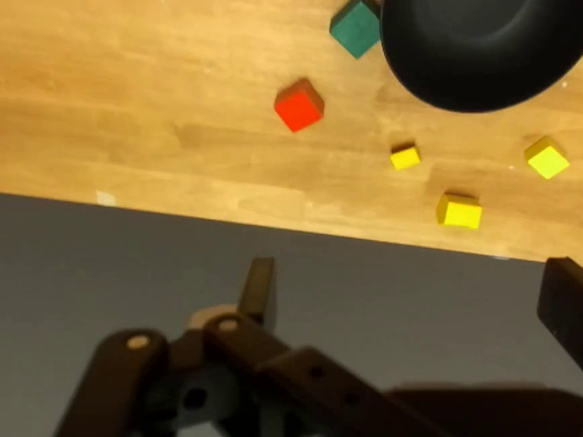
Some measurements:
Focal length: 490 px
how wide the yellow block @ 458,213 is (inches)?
2.0 inches
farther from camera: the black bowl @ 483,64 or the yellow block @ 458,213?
the yellow block
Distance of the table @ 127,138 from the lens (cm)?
56.6 centimetres
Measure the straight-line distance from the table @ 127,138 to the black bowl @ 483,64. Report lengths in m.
0.392 metres
